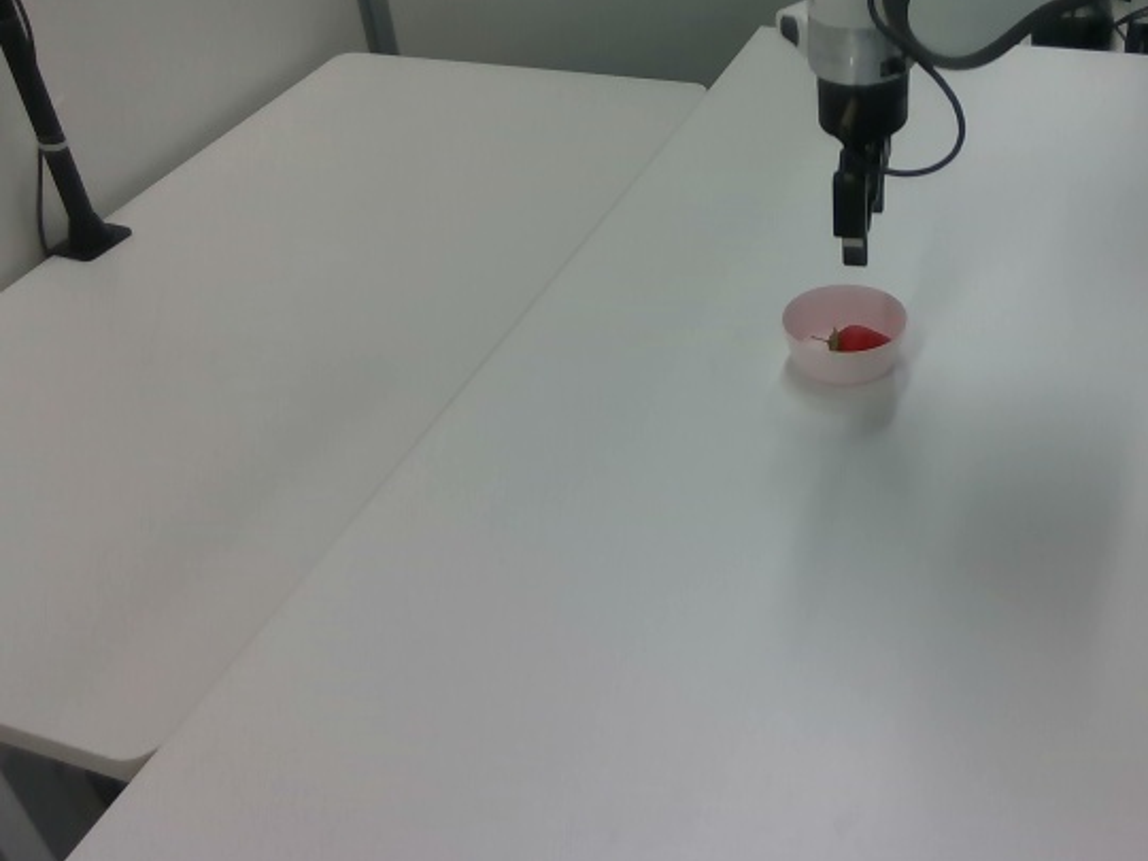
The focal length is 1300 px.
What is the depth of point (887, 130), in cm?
105.3
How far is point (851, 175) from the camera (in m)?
1.05
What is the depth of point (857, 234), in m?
1.07
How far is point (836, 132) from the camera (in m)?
1.06
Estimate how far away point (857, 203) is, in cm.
105.7
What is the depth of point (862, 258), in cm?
111.8
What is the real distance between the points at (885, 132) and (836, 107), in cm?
4.6
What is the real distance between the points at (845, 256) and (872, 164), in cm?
8.4
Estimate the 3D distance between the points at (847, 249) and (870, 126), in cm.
11.3
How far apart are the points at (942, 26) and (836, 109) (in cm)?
18.3
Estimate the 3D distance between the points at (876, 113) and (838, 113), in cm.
3.1
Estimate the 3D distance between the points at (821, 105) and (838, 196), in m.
0.08
